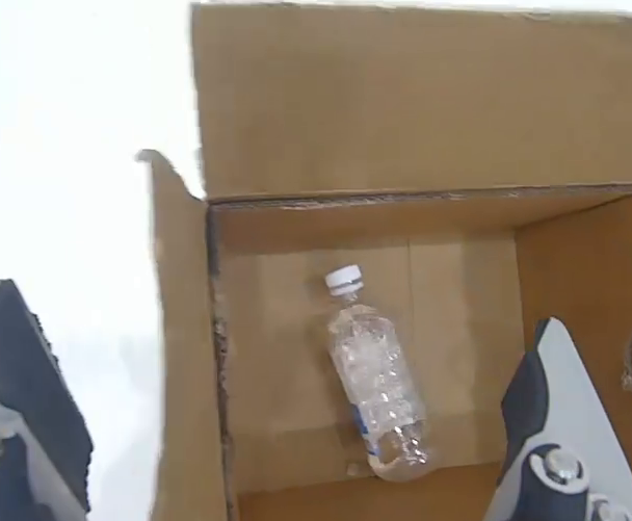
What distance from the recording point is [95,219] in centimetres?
42.2

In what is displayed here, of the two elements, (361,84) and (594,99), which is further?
(594,99)

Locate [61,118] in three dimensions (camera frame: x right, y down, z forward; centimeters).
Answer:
(-22.1, -12.4, 42.3)

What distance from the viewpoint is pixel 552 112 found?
0.865 feet

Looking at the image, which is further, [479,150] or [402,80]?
[479,150]

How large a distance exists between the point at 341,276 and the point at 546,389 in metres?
0.314

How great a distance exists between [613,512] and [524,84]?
20.7 centimetres

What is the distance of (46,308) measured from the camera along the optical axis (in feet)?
1.335

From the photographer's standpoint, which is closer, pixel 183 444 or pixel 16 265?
pixel 183 444

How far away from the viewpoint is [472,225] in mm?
429

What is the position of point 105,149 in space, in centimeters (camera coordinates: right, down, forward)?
(-18.4, -9.7, 42.9)

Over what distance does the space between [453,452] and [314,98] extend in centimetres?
36.8

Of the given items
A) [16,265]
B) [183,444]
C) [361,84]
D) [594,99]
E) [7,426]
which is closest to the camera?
[7,426]

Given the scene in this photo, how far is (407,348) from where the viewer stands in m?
0.463

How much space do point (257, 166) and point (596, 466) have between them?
0.217 metres

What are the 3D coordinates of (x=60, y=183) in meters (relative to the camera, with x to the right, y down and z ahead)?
(-0.220, -0.067, 0.418)

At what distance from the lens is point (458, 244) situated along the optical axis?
1.579 feet

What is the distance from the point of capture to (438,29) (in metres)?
0.205

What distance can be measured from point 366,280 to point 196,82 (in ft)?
0.924

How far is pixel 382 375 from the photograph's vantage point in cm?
40.8

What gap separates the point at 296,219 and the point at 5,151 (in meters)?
0.270

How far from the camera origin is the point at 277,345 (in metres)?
0.439

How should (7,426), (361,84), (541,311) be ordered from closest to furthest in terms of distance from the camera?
(7,426) → (361,84) → (541,311)
